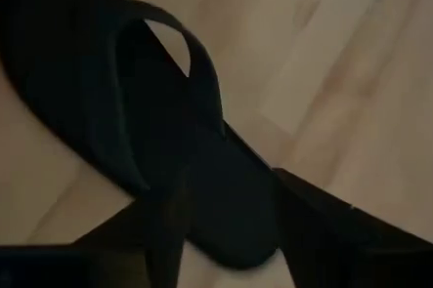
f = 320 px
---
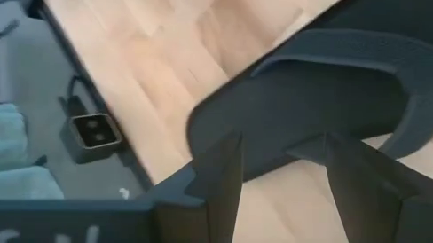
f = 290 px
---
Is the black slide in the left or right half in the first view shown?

left

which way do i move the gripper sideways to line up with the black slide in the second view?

right

